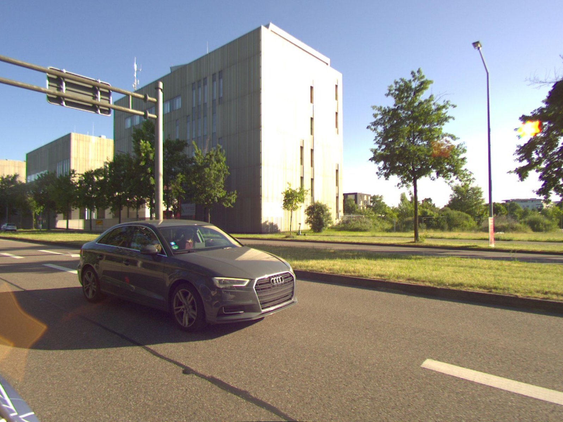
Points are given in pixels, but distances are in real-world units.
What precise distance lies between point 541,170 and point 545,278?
15160mm

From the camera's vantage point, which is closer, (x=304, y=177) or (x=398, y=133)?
(x=398, y=133)

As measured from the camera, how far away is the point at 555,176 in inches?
719

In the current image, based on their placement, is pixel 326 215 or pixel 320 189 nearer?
pixel 326 215

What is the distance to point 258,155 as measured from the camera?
40.5m

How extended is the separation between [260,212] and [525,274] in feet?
111

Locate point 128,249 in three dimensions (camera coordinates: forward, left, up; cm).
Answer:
(555, 243, -59)

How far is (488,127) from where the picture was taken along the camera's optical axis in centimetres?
1943

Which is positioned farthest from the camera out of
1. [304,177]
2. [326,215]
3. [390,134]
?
[304,177]

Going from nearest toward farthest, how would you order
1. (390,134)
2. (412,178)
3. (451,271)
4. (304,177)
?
(451,271) → (390,134) → (412,178) → (304,177)

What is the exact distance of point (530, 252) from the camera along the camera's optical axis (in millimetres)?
16934

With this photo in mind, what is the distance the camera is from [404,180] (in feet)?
71.8

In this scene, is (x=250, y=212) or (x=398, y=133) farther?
(x=250, y=212)

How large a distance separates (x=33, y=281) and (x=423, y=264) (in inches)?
377

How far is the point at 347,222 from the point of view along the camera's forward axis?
52.9m

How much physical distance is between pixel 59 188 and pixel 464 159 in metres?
63.0

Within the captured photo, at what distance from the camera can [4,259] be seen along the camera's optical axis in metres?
13.4

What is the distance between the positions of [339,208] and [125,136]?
130 feet

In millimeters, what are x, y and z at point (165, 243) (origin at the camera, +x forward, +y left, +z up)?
(6257, 2078, -565)

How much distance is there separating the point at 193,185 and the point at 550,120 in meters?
29.8

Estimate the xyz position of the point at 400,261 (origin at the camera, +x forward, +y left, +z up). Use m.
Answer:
(9.62, -3.25, -1.34)

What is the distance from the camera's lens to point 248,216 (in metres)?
41.3

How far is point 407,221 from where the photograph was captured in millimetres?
50305
